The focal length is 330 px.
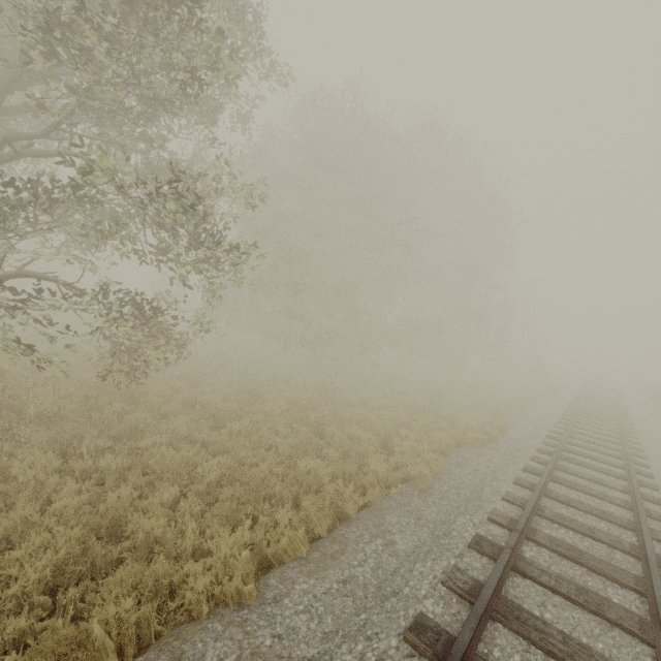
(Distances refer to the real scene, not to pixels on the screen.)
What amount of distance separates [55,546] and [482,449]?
30.5 feet

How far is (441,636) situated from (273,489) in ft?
11.6

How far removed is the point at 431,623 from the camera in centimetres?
337

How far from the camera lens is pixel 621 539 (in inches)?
213

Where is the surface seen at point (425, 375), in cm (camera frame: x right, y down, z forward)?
(650, 309, 2272)

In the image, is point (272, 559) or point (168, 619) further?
point (272, 559)

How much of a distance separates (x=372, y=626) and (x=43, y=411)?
26.1 ft

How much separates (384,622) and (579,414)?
15.9m

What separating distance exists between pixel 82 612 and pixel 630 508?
30.2ft

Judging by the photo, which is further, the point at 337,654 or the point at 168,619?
the point at 168,619

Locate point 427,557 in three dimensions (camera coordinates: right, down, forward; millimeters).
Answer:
(1305, 3063, 4465)

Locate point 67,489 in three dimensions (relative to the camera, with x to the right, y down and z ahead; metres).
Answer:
(-4.24, 2.56, 5.33)

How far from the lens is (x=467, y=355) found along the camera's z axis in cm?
2762

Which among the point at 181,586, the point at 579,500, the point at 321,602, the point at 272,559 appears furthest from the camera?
the point at 579,500

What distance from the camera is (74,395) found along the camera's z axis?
8.91 metres

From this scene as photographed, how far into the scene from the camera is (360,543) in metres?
4.71

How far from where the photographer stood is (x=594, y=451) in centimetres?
1005

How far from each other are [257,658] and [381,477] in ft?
14.0

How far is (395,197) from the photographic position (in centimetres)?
1917

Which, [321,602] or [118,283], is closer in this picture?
[321,602]

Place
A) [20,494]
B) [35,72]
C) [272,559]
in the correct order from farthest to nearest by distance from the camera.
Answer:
[35,72]
[20,494]
[272,559]

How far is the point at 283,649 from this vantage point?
10.2 feet

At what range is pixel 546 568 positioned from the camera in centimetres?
445
